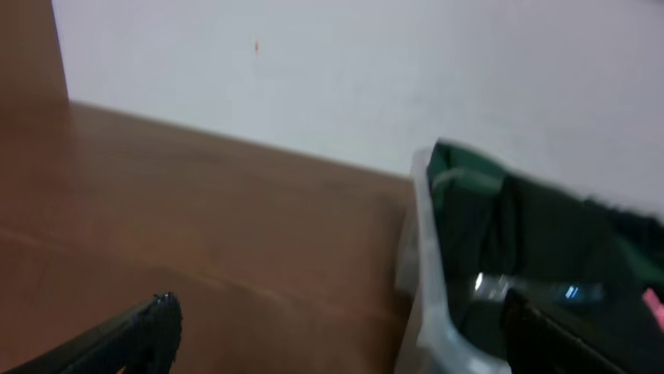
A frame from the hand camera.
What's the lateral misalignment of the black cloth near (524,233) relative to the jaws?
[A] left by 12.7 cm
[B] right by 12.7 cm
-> B
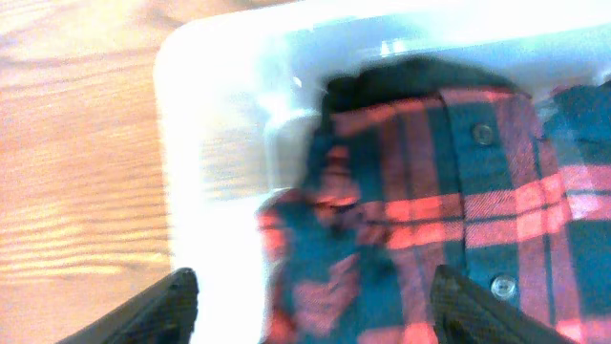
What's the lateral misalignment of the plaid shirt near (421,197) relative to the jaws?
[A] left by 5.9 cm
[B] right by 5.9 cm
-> B
